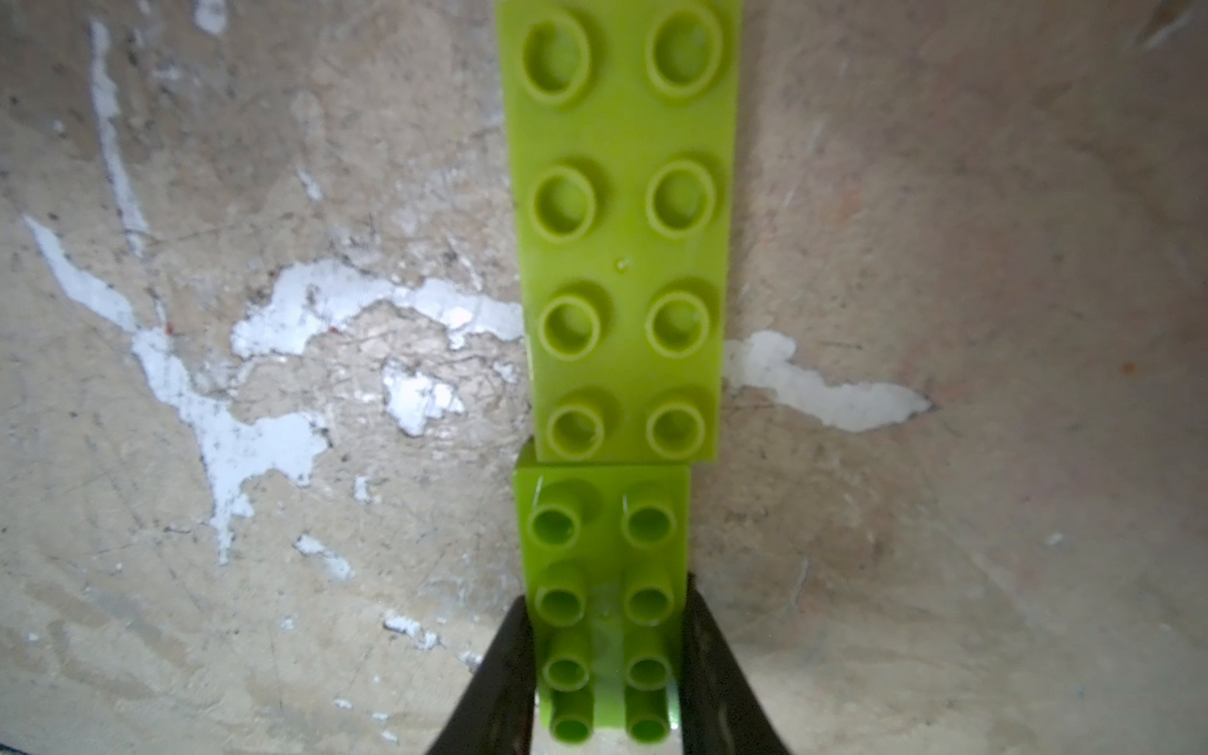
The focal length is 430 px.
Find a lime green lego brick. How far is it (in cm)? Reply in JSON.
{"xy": [618, 200], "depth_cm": 6.0}
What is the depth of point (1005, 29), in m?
0.06
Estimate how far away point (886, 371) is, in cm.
7.7
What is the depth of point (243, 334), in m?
0.08
